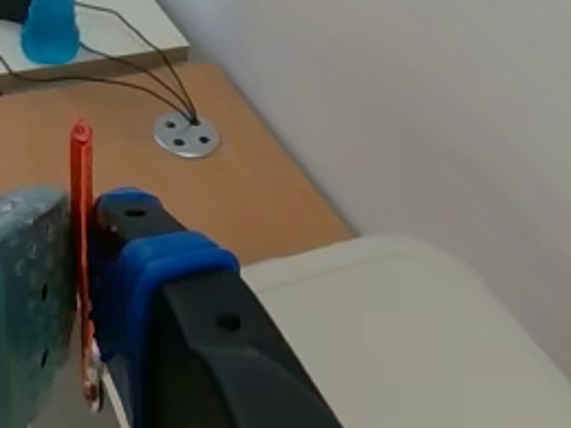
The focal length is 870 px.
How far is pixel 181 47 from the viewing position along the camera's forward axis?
1.07 m

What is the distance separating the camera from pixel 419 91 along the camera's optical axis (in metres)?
0.81

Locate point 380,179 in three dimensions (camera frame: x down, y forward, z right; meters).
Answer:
(-0.034, 0.878, 0.091)

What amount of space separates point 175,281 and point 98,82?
36.77 inches

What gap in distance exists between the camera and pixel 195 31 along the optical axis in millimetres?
1097

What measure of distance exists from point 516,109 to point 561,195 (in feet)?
0.25

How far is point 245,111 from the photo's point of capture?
1.03 metres

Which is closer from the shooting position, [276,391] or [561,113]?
[276,391]

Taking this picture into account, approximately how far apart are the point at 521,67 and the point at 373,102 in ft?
0.59

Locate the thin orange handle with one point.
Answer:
[82, 193]

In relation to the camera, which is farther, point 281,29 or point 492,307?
point 281,29

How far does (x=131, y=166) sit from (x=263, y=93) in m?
0.19

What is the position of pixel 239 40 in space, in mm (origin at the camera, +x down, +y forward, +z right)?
(-204, 1020, -56)

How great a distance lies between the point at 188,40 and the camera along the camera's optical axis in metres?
1.11

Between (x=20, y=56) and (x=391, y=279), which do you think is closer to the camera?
(x=391, y=279)

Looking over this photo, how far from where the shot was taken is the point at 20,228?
10.7cm

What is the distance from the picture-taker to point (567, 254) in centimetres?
71.8

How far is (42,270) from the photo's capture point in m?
0.12
